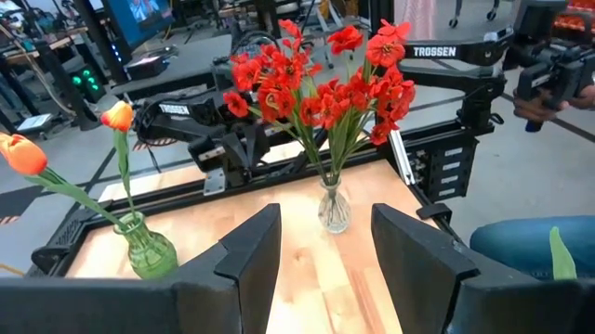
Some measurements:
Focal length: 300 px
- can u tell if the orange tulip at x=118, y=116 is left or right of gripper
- Left.
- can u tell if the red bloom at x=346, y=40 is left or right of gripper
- Right.
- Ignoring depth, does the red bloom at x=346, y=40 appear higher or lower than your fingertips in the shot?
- Higher.
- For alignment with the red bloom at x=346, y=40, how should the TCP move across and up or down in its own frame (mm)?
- Right: 41 millimeters, then up: 78 millimeters.
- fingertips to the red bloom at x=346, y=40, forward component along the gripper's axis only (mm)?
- 274 millimeters.
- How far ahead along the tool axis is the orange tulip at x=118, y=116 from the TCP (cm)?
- 31.4 centimeters.
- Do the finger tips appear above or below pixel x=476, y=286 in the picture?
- Above.
